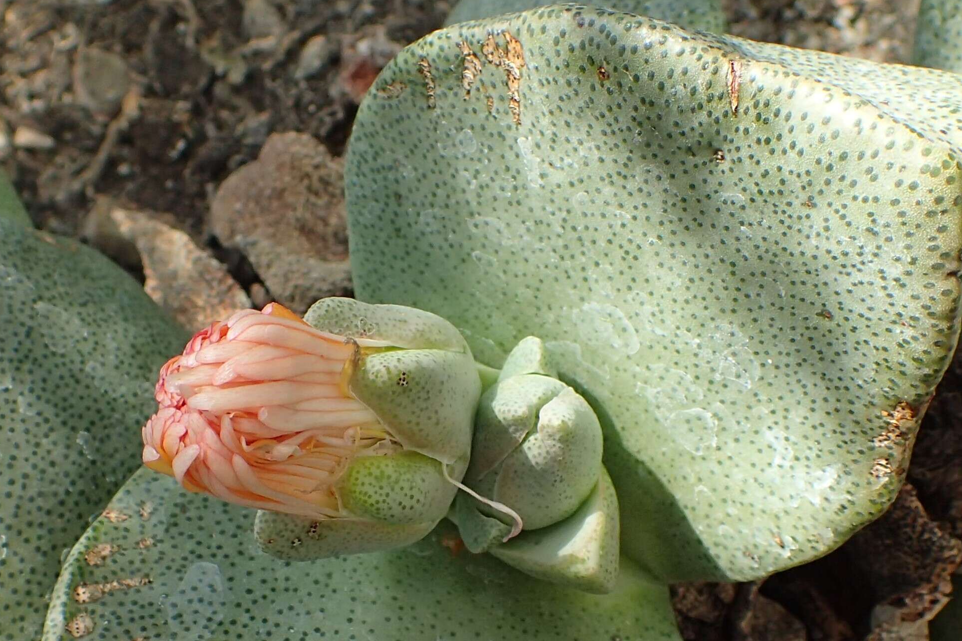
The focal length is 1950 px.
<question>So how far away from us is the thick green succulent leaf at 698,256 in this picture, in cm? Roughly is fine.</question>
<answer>About 17 centimetres.</answer>
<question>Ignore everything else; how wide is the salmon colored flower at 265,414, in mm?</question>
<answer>About 19 millimetres.</answer>
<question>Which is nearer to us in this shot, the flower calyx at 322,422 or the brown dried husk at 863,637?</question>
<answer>The flower calyx.</answer>
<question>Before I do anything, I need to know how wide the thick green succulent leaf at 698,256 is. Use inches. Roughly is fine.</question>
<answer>About 2 inches.</answer>
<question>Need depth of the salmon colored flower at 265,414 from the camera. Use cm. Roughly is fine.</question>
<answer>About 16 centimetres.</answer>
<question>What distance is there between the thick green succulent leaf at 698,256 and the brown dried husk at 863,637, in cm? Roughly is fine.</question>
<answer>About 5 centimetres.</answer>
